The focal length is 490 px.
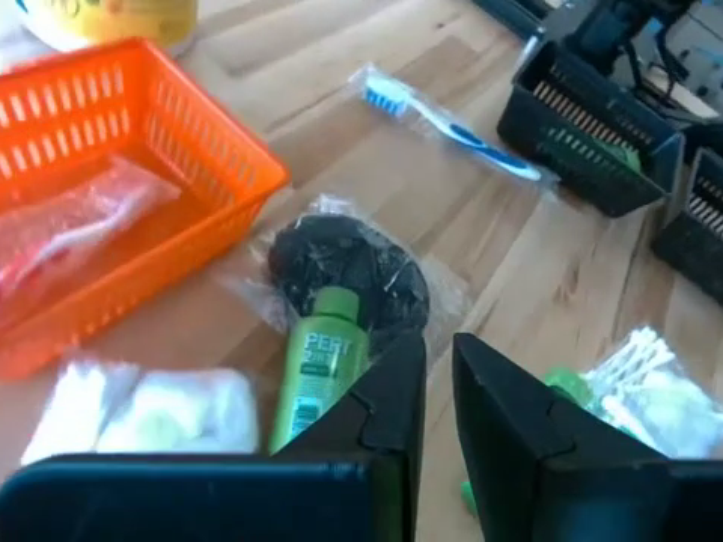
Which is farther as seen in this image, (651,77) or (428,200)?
(651,77)

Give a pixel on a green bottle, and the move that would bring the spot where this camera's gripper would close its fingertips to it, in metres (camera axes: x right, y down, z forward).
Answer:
(314,362), offset (-0.038, 0.022, 0.116)

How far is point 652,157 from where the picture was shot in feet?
1.416

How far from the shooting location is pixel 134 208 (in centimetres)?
24.4

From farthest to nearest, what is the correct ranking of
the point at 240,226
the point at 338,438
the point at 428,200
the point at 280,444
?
the point at 428,200
the point at 240,226
the point at 280,444
the point at 338,438

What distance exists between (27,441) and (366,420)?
0.192 metres

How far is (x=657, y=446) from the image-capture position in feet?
0.854

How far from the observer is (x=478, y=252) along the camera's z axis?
0.334 m

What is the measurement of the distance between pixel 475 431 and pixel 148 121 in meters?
0.263

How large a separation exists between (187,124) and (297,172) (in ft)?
0.252

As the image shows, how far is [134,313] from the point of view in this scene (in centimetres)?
23.6

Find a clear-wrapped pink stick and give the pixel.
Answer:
(18,247)

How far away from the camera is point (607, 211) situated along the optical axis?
401 mm

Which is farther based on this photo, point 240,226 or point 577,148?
point 577,148

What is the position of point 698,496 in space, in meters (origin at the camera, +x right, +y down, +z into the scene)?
(0.024, 0.016, 0.033)

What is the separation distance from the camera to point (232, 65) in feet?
1.153

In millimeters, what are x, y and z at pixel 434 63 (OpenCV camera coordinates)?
(67, -188, 441)

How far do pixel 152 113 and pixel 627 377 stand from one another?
0.324 meters

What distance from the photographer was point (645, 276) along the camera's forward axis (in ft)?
1.254
